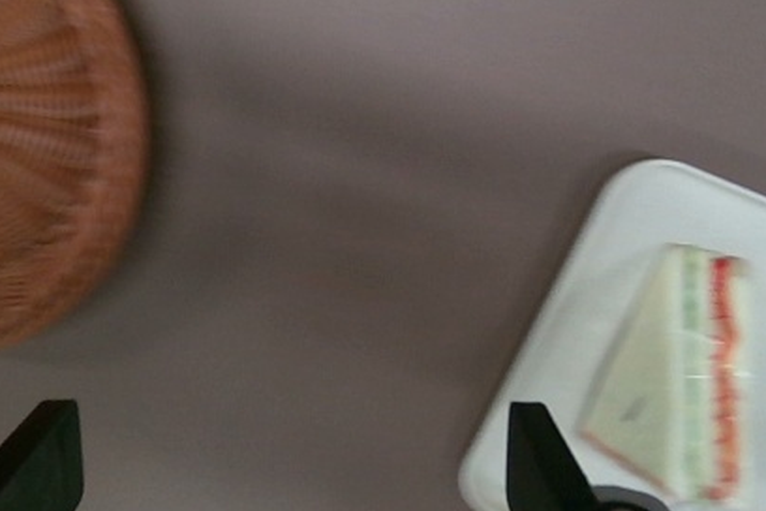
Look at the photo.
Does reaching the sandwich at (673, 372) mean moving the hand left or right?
Right.

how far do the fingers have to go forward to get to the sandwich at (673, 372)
22.5cm.

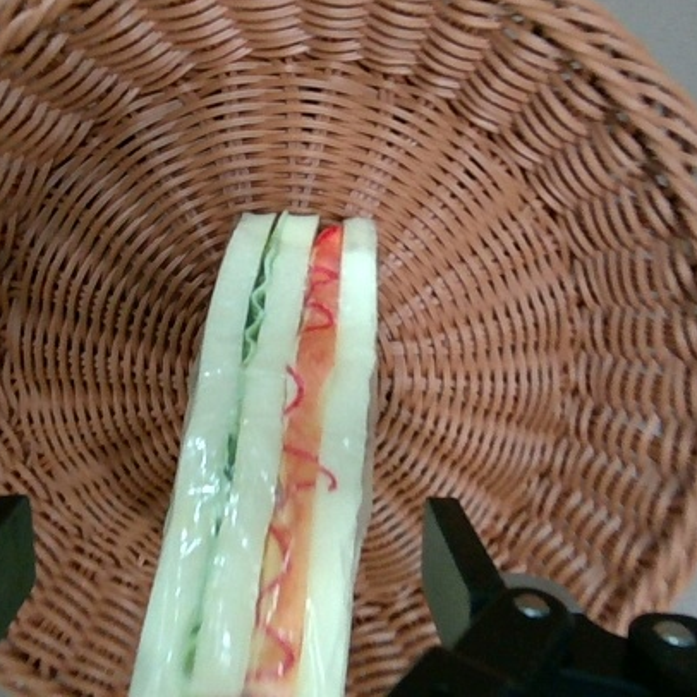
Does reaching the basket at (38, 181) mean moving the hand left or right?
Left.

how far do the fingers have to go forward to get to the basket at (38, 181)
8.8cm.

